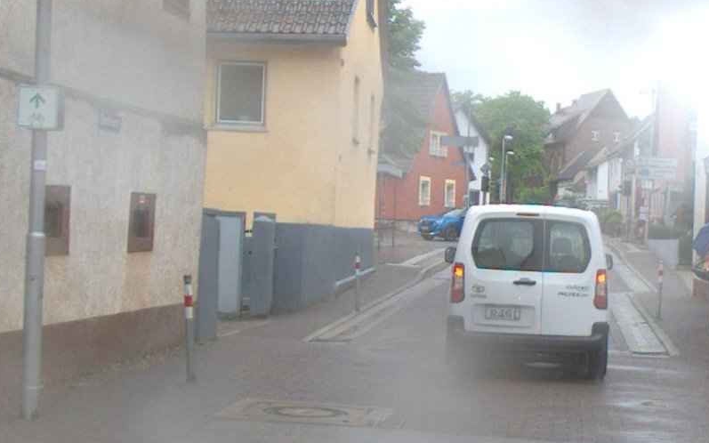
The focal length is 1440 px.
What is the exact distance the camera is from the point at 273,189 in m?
26.3

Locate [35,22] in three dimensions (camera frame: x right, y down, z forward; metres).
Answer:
(-2.54, -1.52, 12.00)

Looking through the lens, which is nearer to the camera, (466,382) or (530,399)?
(530,399)

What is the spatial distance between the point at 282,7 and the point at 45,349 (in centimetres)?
1612

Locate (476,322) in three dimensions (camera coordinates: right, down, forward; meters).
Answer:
(1.27, 1.01, 14.96)

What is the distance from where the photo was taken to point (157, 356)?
13.4 m

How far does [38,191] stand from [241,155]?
1533 cm

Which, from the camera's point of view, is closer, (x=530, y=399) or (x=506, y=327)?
(x=530, y=399)

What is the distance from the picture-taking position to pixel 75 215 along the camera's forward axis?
42.7 feet

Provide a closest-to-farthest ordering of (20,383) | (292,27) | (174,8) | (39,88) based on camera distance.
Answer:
(39,88)
(20,383)
(174,8)
(292,27)

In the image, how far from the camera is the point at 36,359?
11.0m

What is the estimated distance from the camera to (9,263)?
11.6m

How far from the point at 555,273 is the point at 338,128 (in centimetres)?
1171

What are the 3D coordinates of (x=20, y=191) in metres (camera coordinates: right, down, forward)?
(-2.62, -0.22, 11.81)

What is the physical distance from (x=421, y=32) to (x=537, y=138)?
36.6m

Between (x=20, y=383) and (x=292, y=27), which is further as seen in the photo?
(x=292, y=27)

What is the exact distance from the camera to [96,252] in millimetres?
13618

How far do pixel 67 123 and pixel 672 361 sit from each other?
9.24m

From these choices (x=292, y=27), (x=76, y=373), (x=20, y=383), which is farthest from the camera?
(x=292, y=27)

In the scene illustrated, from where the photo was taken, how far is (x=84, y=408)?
38.8 ft

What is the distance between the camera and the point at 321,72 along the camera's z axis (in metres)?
26.2

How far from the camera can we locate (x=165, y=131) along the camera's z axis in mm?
15527

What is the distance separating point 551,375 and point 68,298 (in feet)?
17.5
